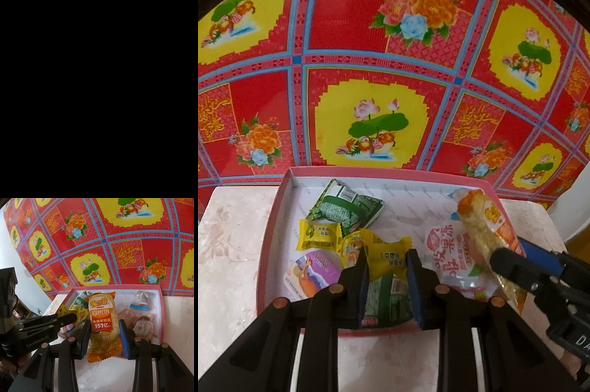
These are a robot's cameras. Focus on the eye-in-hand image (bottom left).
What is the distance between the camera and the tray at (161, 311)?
I'd say 0.153 m.
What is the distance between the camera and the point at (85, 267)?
I'd say 0.247 m.
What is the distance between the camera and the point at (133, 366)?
I'd say 0.118 m.
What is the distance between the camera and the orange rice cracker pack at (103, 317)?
I'd say 0.114 m.
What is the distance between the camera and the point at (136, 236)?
I'd say 0.137 m.
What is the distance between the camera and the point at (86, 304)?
I'd say 0.249 m.
